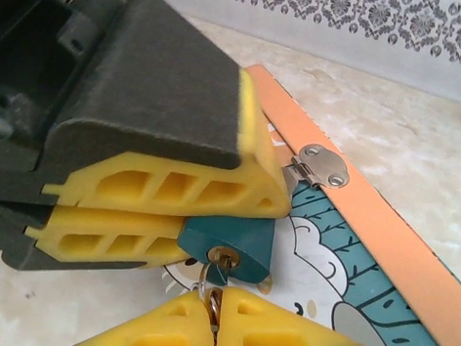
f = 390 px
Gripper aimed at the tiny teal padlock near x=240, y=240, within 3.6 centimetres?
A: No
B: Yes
B

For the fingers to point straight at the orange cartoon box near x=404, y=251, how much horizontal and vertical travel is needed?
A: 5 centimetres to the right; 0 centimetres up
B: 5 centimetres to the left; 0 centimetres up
A

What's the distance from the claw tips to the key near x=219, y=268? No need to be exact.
1 centimetre

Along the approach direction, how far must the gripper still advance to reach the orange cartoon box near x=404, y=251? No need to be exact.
2 centimetres

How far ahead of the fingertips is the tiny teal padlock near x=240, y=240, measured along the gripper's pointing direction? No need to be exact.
1 centimetre

